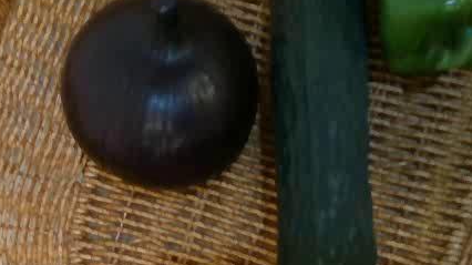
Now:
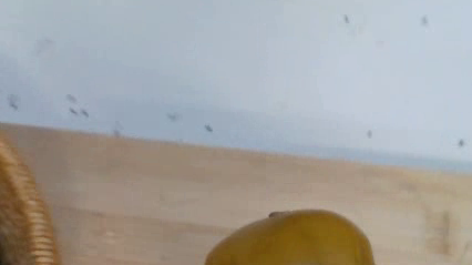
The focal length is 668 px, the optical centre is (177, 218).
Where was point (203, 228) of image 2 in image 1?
out of view
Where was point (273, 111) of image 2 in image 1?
out of view
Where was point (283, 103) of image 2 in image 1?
out of view
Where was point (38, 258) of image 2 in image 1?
out of view
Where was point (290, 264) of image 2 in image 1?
out of view
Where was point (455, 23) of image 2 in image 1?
out of view
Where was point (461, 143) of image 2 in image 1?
out of view
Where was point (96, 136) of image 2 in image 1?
out of view
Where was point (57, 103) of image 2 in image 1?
out of view
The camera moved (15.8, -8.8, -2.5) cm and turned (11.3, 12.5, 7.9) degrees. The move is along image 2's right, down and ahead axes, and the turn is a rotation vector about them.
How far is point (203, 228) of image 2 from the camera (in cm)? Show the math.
In image 1: out of view, so can't triangulate
Depth by eye ~ 35.3 cm
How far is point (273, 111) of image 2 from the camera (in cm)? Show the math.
In image 1: out of view, so can't triangulate
Depth by eye ~ 38.5 cm
